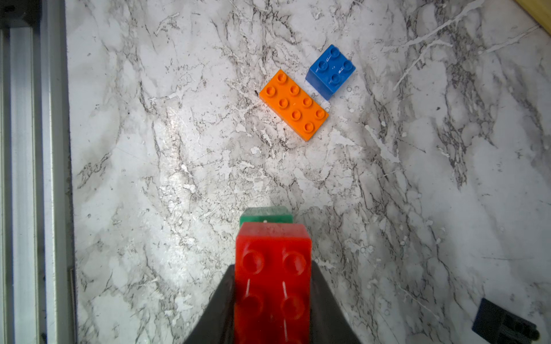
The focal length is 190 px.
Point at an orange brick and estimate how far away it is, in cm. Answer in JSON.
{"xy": [285, 98], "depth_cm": 18.5}
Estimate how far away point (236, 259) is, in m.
0.080
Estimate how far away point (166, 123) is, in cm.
19.1
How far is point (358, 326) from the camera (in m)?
0.187
